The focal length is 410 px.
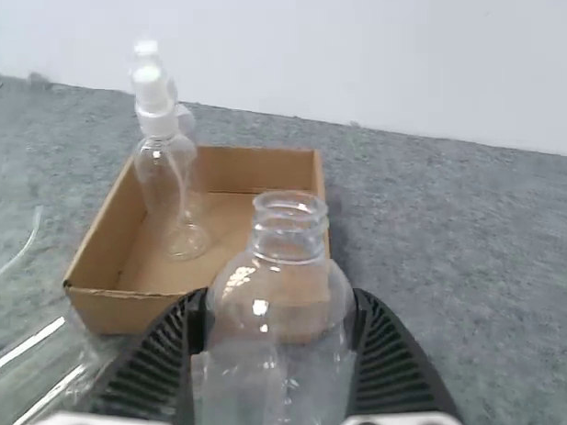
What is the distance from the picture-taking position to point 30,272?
12.24 inches

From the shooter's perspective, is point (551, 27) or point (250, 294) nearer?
point (250, 294)

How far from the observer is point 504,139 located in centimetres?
45.5

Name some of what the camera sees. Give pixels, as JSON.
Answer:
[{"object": "open bottle", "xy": [289, 224]}]

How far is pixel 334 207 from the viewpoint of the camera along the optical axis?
1.220ft

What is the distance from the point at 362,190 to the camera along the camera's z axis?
391 millimetres

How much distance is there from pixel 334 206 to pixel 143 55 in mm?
299

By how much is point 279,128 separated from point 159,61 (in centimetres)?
16.3

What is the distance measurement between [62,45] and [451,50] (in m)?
0.44

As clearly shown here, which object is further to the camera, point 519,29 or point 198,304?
point 519,29

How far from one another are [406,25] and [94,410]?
422 millimetres

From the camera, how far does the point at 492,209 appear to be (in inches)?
14.73

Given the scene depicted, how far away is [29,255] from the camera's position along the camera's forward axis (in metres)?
0.32

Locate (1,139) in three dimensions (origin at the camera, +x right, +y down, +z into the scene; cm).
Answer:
(-29.8, -7.7, 44.4)

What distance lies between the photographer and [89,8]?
0.47 m

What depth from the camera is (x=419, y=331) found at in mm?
282

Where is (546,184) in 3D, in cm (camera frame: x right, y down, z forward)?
(25.8, -2.7, 40.4)

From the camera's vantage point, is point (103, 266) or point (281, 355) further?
point (103, 266)
